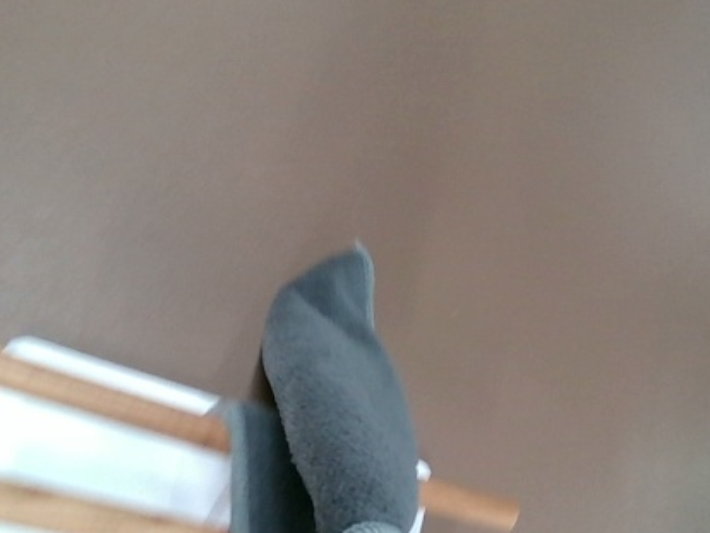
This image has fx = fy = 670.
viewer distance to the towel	8 in
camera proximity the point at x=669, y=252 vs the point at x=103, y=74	The point at x=103, y=74
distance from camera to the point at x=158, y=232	15 in
